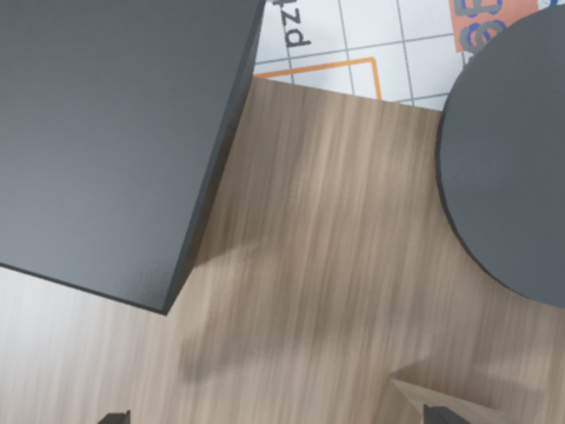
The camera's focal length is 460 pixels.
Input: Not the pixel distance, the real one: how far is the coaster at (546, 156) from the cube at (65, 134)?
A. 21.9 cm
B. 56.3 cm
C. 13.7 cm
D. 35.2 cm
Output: C.
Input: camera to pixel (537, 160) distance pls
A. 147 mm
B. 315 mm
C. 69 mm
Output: A.
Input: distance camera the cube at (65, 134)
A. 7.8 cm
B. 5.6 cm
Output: A.
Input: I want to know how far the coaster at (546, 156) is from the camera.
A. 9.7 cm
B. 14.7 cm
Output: B.
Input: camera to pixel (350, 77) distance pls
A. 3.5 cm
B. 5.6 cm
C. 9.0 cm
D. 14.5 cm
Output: D.
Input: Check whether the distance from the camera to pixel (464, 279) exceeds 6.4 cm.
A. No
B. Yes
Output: B.
